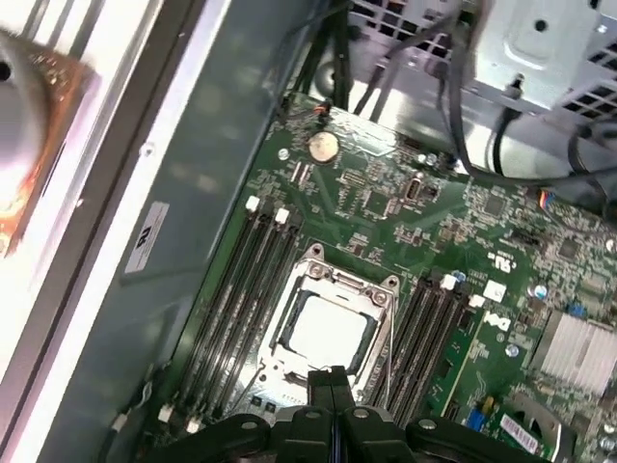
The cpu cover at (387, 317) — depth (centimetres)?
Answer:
It's 25.7 centimetres away.
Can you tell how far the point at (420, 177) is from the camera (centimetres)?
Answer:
Looks like 24.9 centimetres.
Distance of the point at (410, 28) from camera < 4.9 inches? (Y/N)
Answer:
N
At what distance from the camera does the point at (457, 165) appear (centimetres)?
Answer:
The depth is 25.9 centimetres.
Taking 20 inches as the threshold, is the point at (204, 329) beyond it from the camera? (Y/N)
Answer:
N
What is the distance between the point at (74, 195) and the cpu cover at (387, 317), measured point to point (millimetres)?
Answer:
roughly 247 millimetres
